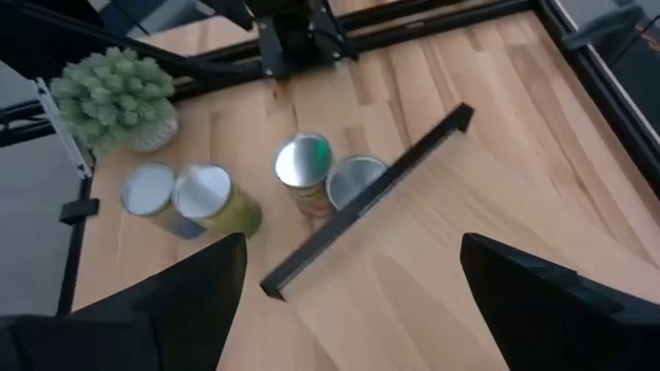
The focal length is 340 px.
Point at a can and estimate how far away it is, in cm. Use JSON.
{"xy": [147, 189], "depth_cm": 37.5}
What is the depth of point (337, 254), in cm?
25.4
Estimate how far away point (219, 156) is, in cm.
49.7
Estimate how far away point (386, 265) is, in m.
0.245
